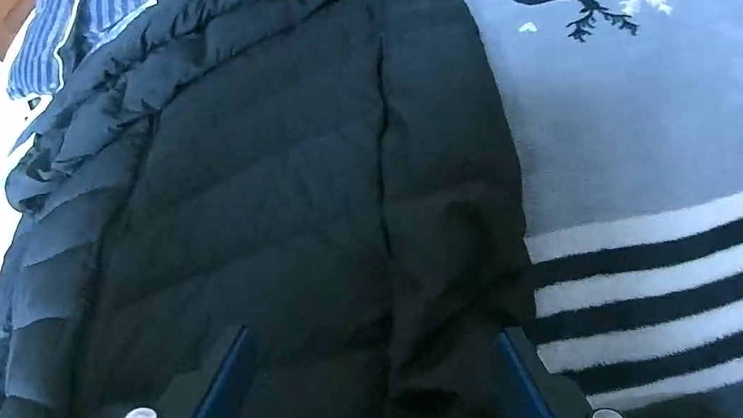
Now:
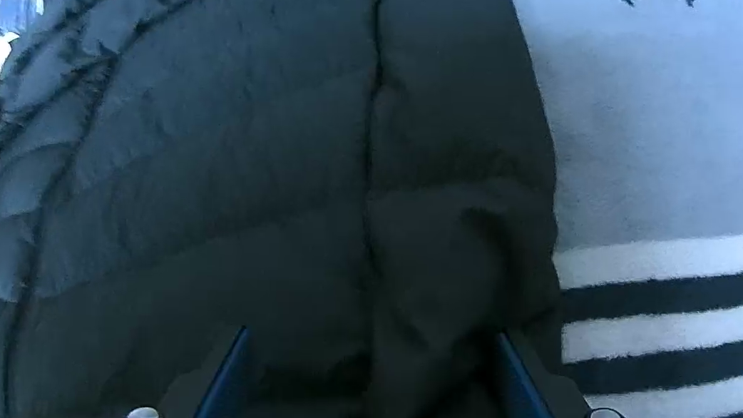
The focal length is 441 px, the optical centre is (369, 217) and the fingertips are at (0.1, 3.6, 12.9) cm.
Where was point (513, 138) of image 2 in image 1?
[489, 158]
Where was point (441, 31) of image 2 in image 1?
[430, 81]
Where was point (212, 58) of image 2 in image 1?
[246, 110]
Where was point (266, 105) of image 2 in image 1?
[297, 145]
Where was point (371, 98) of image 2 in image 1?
[380, 136]
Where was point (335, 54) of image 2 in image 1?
[349, 103]
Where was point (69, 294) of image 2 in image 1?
[131, 308]
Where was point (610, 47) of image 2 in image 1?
[566, 78]
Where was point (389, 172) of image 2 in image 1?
[398, 189]
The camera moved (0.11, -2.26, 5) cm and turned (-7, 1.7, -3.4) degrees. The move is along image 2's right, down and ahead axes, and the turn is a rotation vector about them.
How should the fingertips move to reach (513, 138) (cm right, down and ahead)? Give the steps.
Match in image 1: (489, 158)
Lens distortion: too large to triangulate
Depth ≈ 14.1 cm
Right of the camera ≈ 4.8 cm
Down from the camera ≈ -2.7 cm
From the fingertips = (right, down, depth) − fingertips = (4.8, -2.7, 14.1) − (0.1, 3.6, 12.9) = (4.7, -6.3, 1.2) cm
Would closing now pinch that exact spot? no
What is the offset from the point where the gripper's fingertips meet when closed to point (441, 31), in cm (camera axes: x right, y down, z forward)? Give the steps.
Match in image 1: (430, 81)
Lens distortion: too large to triangulate
Depth ≈ 17.1 cm
Right of the camera ≈ 3.0 cm
Down from the camera ≈ -7.7 cm
From the fingertips = (right, down, depth) − fingertips = (3.0, -7.7, 17.1) − (0.1, 3.6, 12.9) = (2.9, -11.3, 4.2) cm
Would closing now pinch that exact spot? no
